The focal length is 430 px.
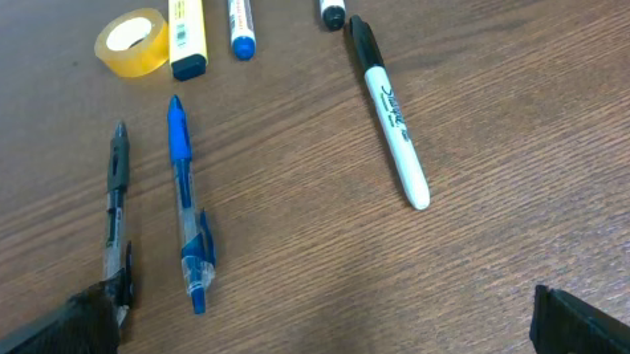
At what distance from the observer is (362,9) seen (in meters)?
0.28

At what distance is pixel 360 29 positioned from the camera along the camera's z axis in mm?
257

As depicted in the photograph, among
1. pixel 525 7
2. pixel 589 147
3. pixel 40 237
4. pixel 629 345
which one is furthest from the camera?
pixel 40 237

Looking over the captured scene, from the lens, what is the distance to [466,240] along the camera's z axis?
0.19 meters

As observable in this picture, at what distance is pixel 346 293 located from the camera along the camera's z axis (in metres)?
0.20

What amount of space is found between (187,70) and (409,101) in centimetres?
15.1

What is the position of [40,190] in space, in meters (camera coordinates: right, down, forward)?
(-0.178, 0.008, 0.285)

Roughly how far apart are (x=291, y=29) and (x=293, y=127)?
84mm

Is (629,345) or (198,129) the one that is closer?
(629,345)

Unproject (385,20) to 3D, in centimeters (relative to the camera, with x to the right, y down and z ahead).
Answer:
(4.6, -10.1, 27.1)

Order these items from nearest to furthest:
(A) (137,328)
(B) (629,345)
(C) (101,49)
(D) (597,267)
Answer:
(B) (629,345)
(D) (597,267)
(A) (137,328)
(C) (101,49)

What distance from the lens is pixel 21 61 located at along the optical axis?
37.0cm

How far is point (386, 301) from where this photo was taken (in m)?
0.19

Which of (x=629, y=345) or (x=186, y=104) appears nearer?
(x=629, y=345)

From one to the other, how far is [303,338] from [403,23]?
193mm

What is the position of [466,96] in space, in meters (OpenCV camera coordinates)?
(0.081, -0.044, 0.226)

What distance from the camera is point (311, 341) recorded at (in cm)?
19.0

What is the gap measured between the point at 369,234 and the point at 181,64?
175 mm

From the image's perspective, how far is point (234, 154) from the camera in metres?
0.25

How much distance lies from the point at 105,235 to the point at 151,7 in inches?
8.07

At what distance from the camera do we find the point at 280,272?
0.687ft

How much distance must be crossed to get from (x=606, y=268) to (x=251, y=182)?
0.17m
